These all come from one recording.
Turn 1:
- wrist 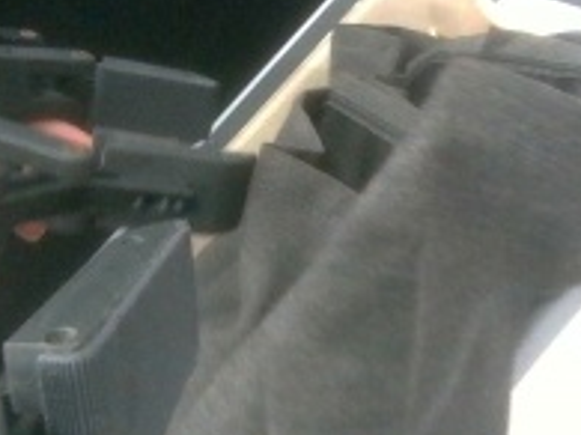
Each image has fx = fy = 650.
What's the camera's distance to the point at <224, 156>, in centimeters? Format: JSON {"result_cm": 17.8}
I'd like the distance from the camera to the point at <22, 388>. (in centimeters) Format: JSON {"result_cm": 6.8}
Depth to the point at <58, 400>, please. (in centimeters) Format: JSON {"result_cm": 6.7}
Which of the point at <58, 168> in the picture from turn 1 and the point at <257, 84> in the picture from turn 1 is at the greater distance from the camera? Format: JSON {"result": "point at <257, 84> in the picture from turn 1"}
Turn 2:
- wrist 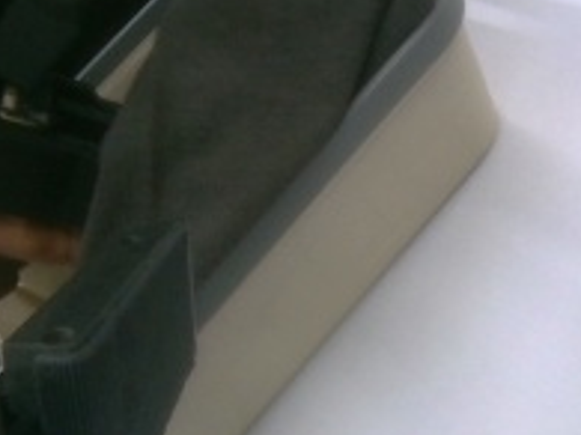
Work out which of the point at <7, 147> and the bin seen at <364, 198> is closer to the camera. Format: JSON {"result": "point at <7, 147>"}
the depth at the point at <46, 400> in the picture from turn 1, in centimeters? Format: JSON {"result_cm": 6.7}
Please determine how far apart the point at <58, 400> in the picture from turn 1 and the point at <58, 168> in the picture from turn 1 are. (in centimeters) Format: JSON {"result_cm": 10.0}
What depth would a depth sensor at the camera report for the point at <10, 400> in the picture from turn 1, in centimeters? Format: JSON {"result_cm": 6.9}
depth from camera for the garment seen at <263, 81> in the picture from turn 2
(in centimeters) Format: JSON {"result_cm": 25.1}
